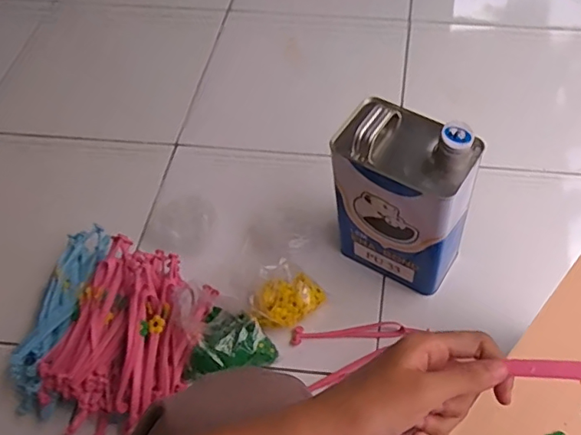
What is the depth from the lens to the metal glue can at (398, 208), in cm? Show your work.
Opposite edges: (421, 115), (370, 268)
Real span across the line of sight ≈ 22.0 cm
Span in pixels = sqrt((421 - 370)^2 + (268 - 115)^2) = 161 px
Focal length ≈ 530 px
Depth = focal length * real span / span in pixels = 530 * 22.0 / 161 = 72.4 cm
